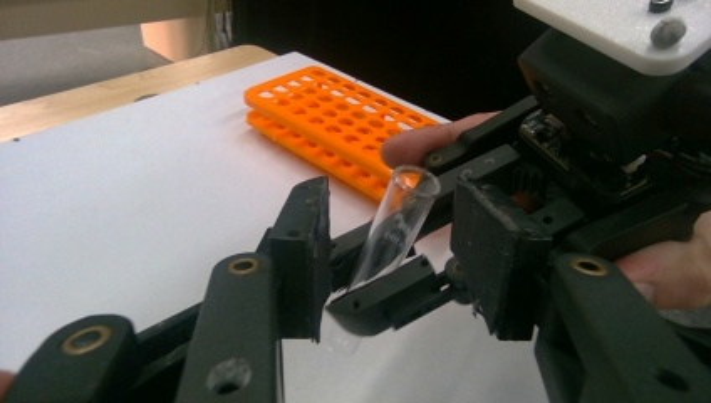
Could you tell me the width of the test tube? Report lengths in cm.
Answer:
Approximately 1.4 cm.
